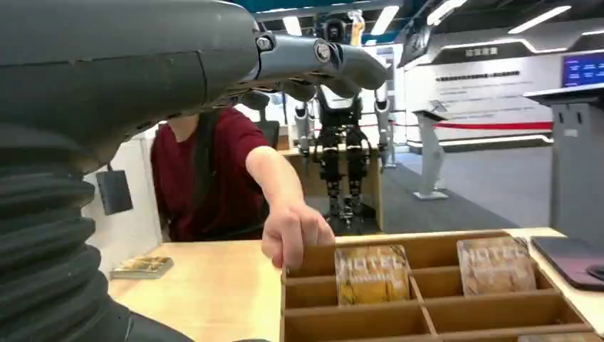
- depth from camera for point (276, 298)
Answer in cm.
- Roughly 41.2 cm
